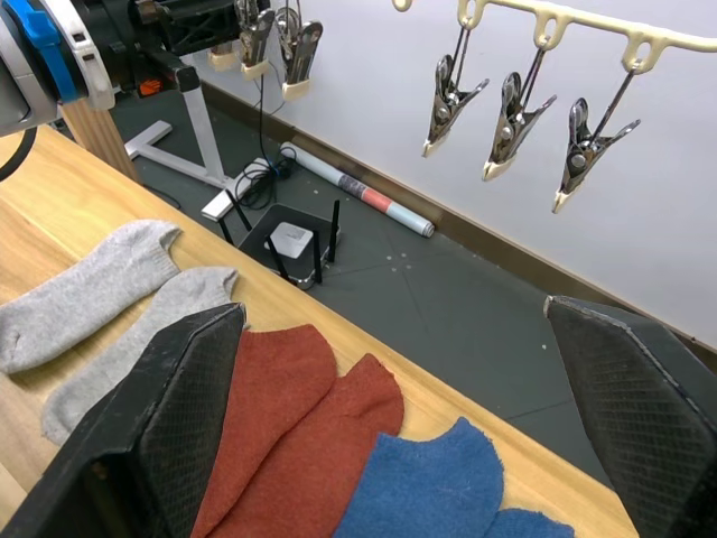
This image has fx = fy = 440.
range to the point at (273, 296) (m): 0.395
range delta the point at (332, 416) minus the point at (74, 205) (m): -0.136
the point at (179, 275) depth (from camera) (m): 0.389
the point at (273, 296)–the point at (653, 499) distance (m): 0.348
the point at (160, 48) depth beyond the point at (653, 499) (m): 0.181
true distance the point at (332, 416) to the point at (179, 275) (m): 0.185
